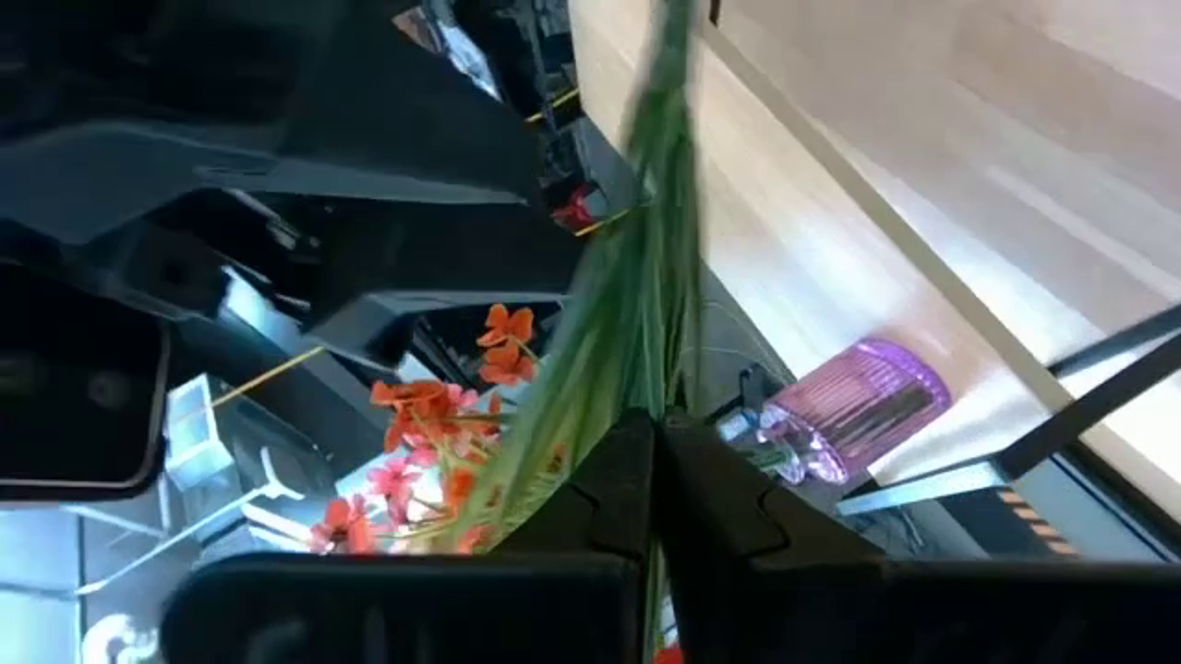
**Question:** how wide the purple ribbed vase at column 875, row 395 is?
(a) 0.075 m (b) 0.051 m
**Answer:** a

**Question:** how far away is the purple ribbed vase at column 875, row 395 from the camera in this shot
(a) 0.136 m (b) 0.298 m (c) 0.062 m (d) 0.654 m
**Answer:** b

